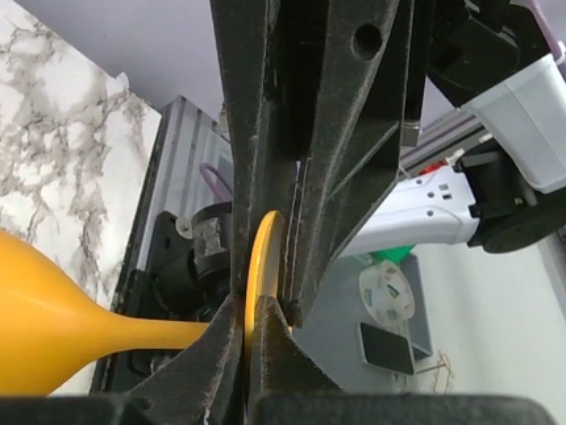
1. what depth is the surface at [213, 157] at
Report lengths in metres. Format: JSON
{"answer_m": 0.746}
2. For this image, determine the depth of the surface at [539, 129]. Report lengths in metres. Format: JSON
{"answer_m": 0.353}
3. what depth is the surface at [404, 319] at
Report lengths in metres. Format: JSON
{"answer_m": 0.920}
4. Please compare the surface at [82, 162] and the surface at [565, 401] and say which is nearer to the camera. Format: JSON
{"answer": "surface at [82, 162]"}
